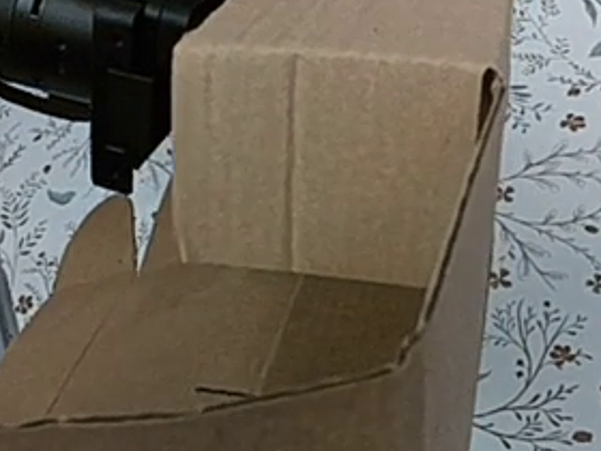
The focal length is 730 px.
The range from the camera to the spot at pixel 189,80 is 12.9 centimeters.
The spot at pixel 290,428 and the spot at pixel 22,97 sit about 23.2 centimeters from each other.
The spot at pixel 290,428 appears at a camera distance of 7.1 centimeters.
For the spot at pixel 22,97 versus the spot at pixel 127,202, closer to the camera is the spot at pixel 22,97.
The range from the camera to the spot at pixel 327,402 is 7.0 centimeters.
